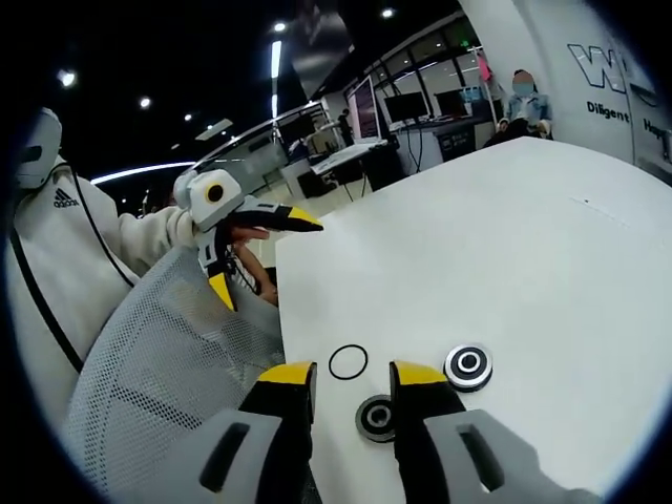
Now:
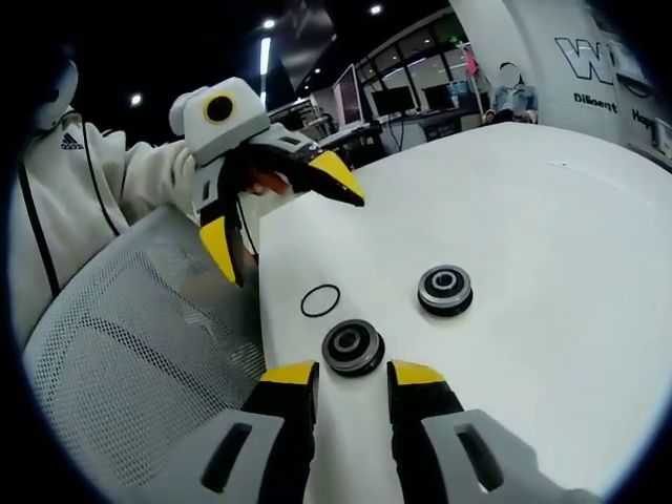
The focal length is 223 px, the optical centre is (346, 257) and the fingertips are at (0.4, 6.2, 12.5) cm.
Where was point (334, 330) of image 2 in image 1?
[366, 403]
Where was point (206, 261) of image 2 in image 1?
[217, 299]
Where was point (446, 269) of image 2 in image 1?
[471, 347]
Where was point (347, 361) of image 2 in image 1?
[379, 434]
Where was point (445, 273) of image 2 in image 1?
[468, 354]
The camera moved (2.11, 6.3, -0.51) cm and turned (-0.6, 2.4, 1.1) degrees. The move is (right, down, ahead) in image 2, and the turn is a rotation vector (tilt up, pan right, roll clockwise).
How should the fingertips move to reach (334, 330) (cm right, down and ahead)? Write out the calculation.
Match in image 1: (366, 403)
Lens distortion: too large to triangulate
Estimated depth ≈ 15.9 cm
Right of the camera ≈ -0.9 cm
Down from the camera ≈ 5.4 cm
Offset = (right, down, depth) - fingertips = (-0.9, 5.4, 15.9) - (0.4, 6.2, 12.5) = (-1.3, -0.8, 3.4) cm
Between the fingers? no
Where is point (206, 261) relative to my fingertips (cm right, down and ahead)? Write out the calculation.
Match in image 1: (217, 299)
Lens distortion: too large to triangulate
Estimated depth ≈ 26.2 cm
Right of the camera ≈ -19.2 cm
Down from the camera ≈ 0.7 cm
Offset = (right, down, depth) - fingertips = (-19.2, 0.7, 26.2) - (0.4, 6.2, 12.5) = (-19.6, -5.5, 13.7) cm
Between the fingers? no
